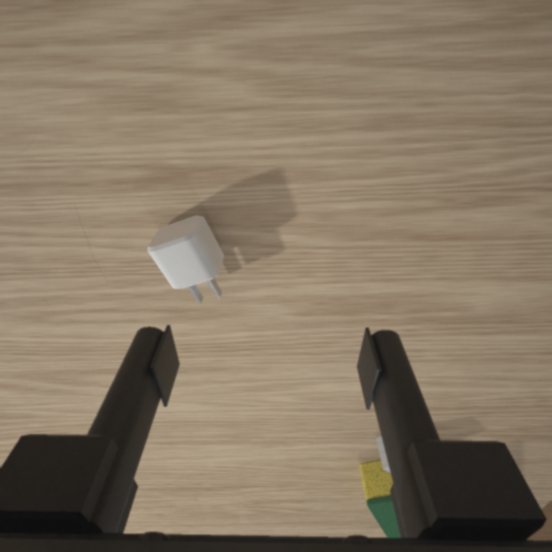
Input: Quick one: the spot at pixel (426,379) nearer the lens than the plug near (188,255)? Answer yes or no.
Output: no
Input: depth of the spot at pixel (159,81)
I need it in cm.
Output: Maybe 15.2 centimetres.
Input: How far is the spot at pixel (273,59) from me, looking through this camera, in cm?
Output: Estimated at 14.7 centimetres.
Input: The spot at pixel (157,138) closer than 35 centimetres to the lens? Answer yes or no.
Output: yes
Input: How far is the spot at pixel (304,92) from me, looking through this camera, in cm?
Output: Looks like 15.4 centimetres.
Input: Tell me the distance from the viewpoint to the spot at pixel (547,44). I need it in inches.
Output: Maybe 5.6 inches.
